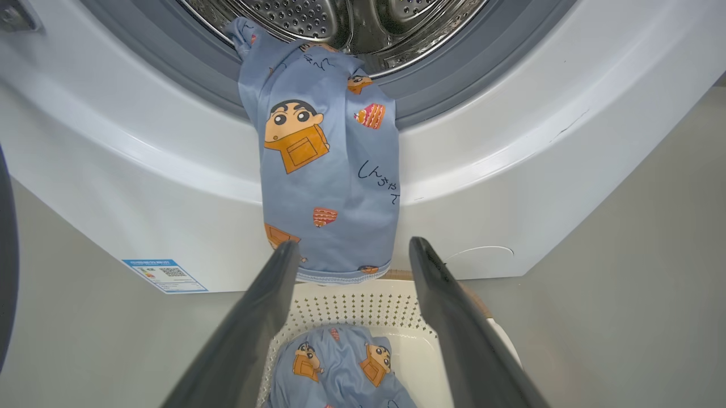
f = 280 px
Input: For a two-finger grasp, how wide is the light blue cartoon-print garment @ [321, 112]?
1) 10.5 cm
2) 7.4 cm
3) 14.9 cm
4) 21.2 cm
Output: 1) 10.5 cm
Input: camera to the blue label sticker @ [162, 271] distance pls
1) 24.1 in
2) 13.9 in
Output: 2) 13.9 in
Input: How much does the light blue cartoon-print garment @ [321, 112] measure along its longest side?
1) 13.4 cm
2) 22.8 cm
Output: 2) 22.8 cm
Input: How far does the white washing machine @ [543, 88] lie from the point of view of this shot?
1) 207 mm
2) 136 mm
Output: 1) 207 mm
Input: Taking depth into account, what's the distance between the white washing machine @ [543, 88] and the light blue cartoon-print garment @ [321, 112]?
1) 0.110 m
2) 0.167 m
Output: 2) 0.167 m
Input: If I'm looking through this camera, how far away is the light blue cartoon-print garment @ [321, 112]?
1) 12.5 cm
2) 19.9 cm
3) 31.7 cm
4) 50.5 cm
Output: 2) 19.9 cm
